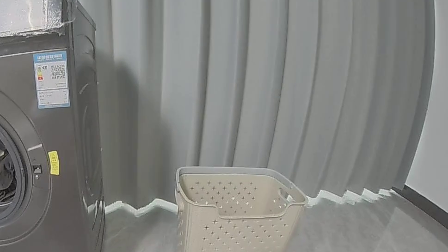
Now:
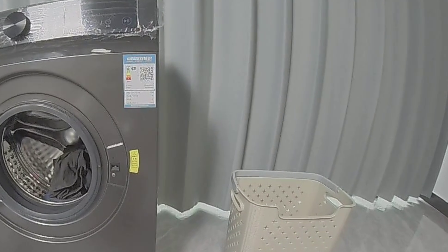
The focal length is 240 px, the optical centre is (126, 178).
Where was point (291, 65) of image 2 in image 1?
[246, 57]
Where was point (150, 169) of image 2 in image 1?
[71, 170]
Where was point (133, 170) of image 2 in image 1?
[54, 172]
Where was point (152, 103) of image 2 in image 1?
[66, 102]
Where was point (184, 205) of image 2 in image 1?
[139, 202]
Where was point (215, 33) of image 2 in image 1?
[164, 26]
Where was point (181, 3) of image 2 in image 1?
out of view
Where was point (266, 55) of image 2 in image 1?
[218, 47]
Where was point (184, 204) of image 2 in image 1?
[139, 201]
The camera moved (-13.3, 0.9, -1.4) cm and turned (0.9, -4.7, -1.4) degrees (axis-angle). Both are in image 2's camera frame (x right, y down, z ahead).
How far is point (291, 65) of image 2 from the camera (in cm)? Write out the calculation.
Match in image 1: (246, 57)
Lens distortion: too large to triangulate
Estimated depth ≈ 90.1 cm
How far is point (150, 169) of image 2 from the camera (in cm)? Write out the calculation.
Match in image 1: (71, 170)
Lens distortion: small
Without the rotation = (71, 170) rotated by (-0.9, 4.7, 1.4) degrees = (92, 173)
Disparity in x = 92 − 150 = -58 px
Pixels from centre = 92 − 126 = -34 px
Depth = (focal length × move right − pixels from centre × move ahead) / disparity = (240 × (-13.3) − (-34) × (-1.4)) / (-58) = (-3192 − 47.6) / (-58) = -3239.6 / (-58) = 55.9 cm
